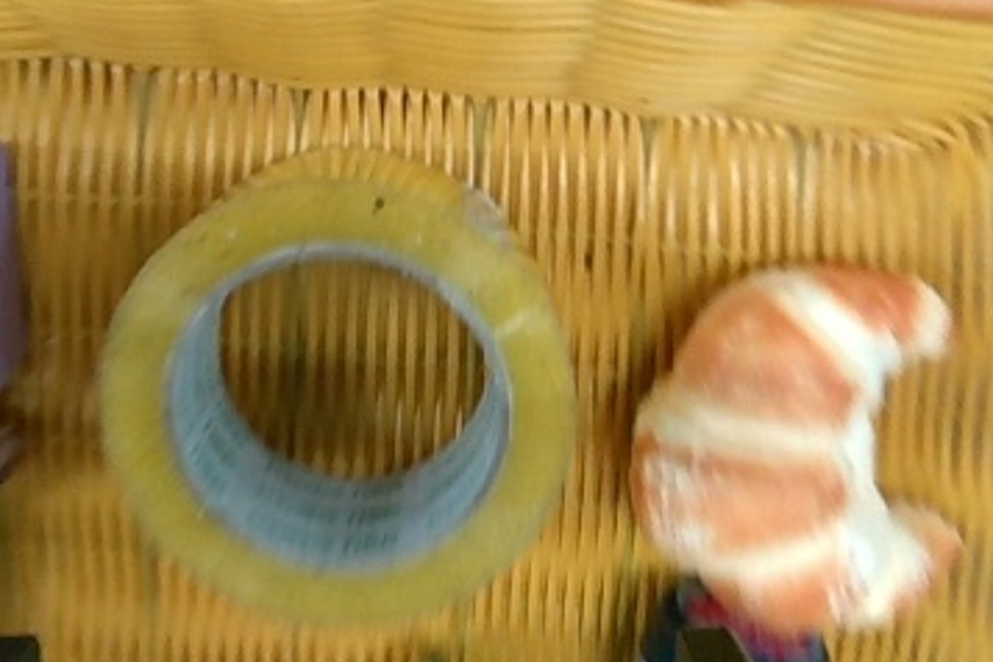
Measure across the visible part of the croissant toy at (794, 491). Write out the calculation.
Real span ~ 9.0 cm
Edges: (784, 272), (802, 633)
Apparent span = sqrt((802 - 784)**2 + (633 - 272)**2) = 361 px
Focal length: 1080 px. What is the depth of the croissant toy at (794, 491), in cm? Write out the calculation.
Depth = focal length * real span / apparent span = 1080 * 9.0 / 361 = 26.9 cm
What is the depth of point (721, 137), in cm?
28.1
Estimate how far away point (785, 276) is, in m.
0.266
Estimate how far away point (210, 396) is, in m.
0.285
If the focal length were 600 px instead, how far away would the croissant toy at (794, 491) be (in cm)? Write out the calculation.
Depth = focal length * real span / apparent span = 600 * 9.0 / 361 = 15.0 cm
